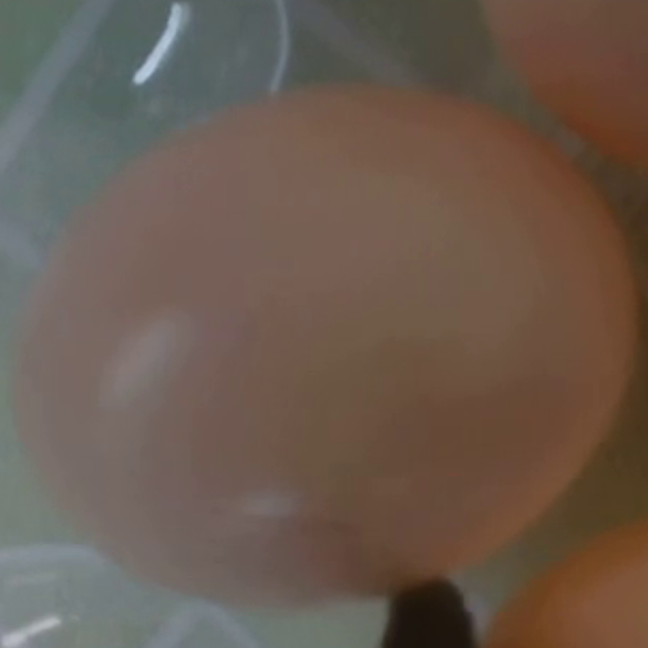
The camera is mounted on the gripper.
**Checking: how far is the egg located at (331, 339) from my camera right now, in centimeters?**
10.2 cm.

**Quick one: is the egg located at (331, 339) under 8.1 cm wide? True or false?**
True.

